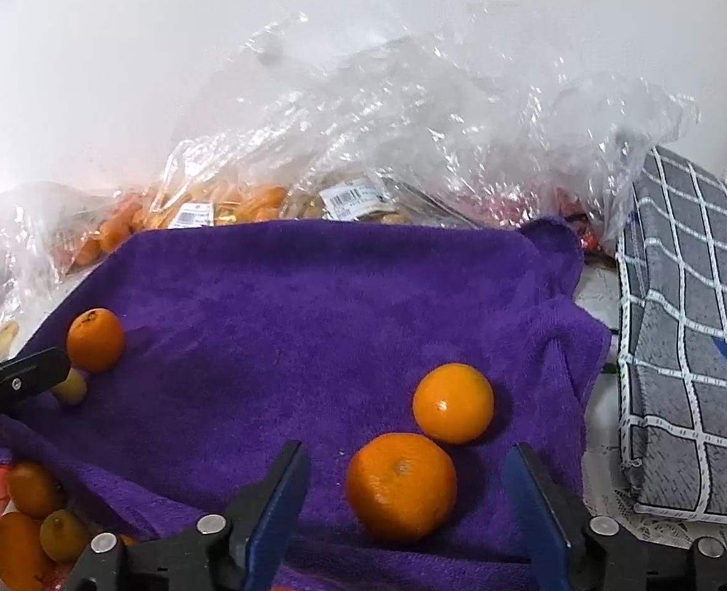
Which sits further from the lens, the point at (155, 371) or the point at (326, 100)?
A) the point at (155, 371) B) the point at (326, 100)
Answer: B
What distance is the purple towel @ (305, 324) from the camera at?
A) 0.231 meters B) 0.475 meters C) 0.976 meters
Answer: A
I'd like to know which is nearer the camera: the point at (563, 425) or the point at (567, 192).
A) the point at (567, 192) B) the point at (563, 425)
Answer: B
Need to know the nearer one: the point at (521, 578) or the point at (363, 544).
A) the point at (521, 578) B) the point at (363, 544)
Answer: A
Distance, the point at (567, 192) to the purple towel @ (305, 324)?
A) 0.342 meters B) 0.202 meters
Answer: B
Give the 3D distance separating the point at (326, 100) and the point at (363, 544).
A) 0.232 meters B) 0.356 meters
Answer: B
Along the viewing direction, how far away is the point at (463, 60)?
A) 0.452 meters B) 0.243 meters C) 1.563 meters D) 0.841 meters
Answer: B
